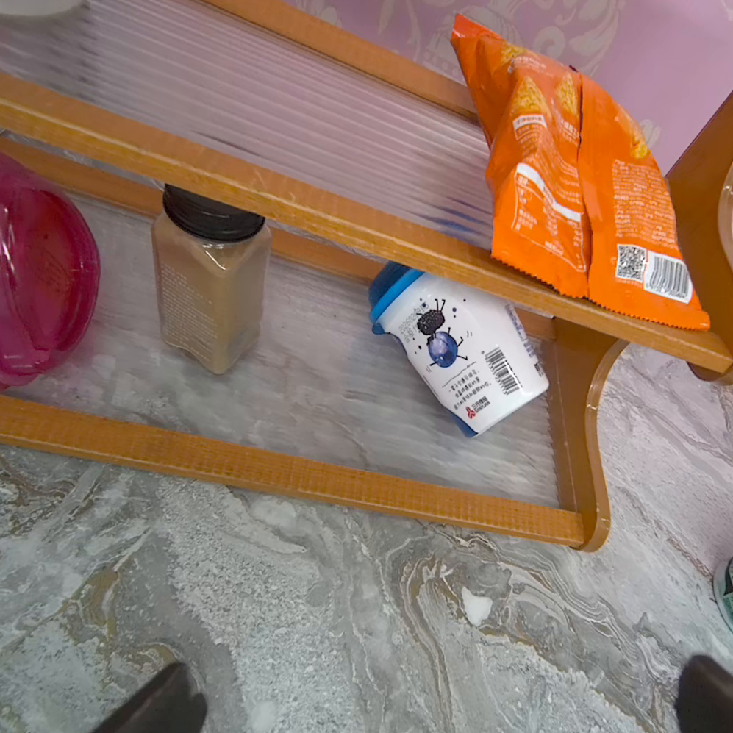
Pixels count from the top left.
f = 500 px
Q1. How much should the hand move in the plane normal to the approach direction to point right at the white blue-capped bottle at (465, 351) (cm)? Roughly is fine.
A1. 1 cm to the right, 2 cm down.

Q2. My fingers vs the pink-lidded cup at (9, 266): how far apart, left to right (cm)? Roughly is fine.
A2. 18 cm to the left.

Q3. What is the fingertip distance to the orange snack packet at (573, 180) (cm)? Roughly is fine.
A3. 21 cm.

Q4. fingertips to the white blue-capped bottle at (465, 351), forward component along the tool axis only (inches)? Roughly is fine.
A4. 9 in.

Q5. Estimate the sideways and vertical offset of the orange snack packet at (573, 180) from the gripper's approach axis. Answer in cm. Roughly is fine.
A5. 6 cm to the right, 7 cm up.

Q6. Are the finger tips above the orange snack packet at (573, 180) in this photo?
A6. No.

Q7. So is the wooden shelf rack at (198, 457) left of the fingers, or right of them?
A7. Left.

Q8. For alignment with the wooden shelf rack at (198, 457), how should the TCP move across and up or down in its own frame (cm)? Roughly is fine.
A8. 13 cm to the left, 5 cm down.

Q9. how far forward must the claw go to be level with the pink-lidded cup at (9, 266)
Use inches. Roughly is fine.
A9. 6 in.

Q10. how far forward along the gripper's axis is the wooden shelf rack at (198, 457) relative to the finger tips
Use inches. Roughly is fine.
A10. 6 in.

